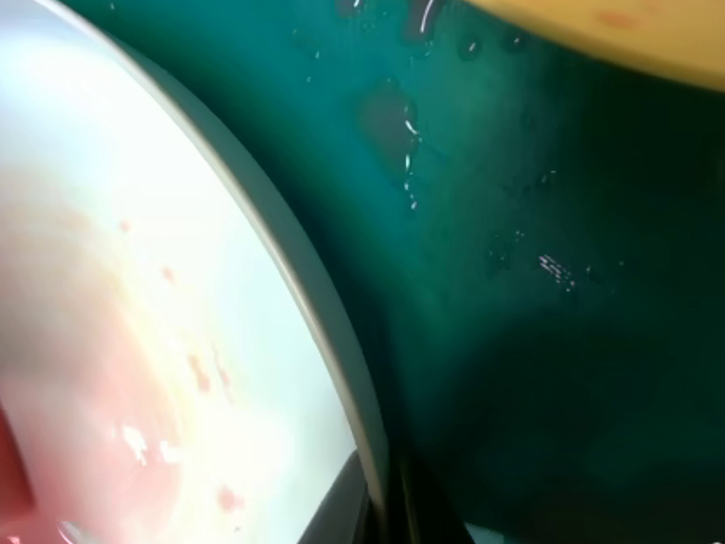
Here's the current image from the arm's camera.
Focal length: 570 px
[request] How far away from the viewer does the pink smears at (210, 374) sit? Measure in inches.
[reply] From where the picture was taken, the pink smears at (210, 374) is about 4.4 inches away.
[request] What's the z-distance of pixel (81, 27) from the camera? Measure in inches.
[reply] The z-distance from the camera to pixel (81, 27) is 4.2 inches.
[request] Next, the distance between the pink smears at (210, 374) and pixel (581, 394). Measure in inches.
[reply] Taking depth into account, the pink smears at (210, 374) and pixel (581, 394) are 2.7 inches apart.
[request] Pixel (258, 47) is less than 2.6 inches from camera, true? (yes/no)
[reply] No
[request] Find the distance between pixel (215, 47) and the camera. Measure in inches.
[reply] From the viewpoint of this photo, pixel (215, 47) is 3.8 inches away.
